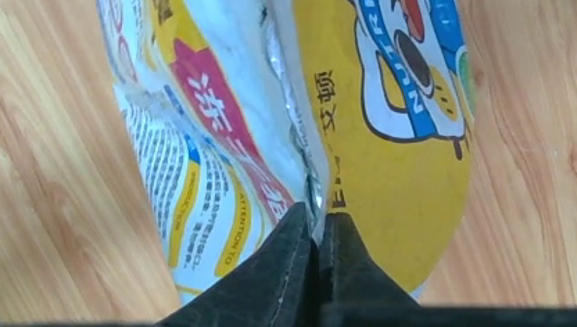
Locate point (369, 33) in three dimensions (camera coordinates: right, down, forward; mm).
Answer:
(25, -39, 178)

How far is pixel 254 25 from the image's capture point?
13.2 centimetres

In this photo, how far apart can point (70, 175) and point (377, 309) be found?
15.70 inches

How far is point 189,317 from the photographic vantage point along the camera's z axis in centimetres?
8.6

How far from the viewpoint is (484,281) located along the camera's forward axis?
0.440 m

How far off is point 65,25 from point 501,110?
0.978ft

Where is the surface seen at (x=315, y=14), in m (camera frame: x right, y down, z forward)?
(0.007, -0.039, 0.153)

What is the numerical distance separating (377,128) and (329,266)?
0.084 meters

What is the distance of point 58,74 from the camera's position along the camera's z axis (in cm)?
39.3

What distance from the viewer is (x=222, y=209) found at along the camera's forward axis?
0.680 ft

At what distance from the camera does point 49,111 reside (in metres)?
0.397

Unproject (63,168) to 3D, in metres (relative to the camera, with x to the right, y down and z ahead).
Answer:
(-0.146, 0.003, 0.405)

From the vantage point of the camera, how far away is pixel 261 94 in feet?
0.451

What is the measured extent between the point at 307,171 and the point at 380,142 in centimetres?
5.3

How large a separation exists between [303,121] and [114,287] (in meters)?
0.325

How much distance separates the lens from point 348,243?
0.118m

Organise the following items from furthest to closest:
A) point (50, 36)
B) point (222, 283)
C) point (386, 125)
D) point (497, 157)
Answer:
1. point (497, 157)
2. point (50, 36)
3. point (386, 125)
4. point (222, 283)

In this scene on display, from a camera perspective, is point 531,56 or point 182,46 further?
point 531,56

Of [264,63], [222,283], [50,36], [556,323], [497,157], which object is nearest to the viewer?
[556,323]

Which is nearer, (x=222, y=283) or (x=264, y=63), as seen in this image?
(x=222, y=283)

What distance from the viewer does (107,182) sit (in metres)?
0.408

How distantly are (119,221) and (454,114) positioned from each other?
0.886 ft
